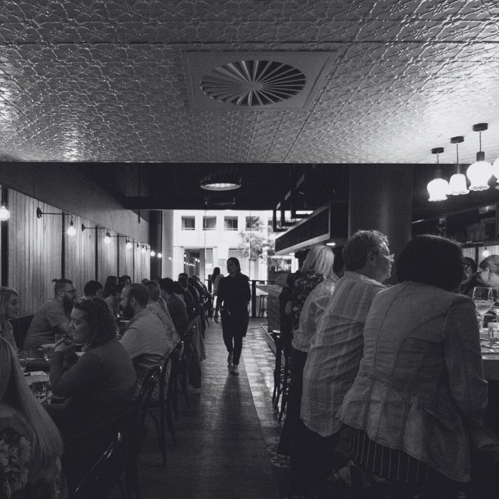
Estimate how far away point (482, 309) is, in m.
2.602
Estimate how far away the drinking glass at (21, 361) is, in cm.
342.3
